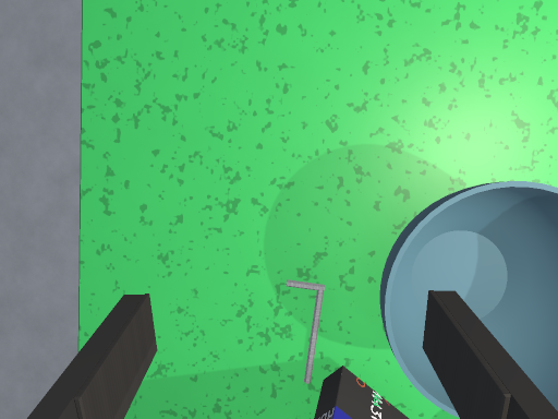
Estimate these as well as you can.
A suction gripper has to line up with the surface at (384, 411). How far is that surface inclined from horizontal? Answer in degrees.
Around 65 degrees
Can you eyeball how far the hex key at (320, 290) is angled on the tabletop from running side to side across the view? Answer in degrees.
Around 82 degrees
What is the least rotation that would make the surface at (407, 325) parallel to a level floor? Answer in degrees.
Around 53 degrees
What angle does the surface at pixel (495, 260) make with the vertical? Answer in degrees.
Around 90 degrees
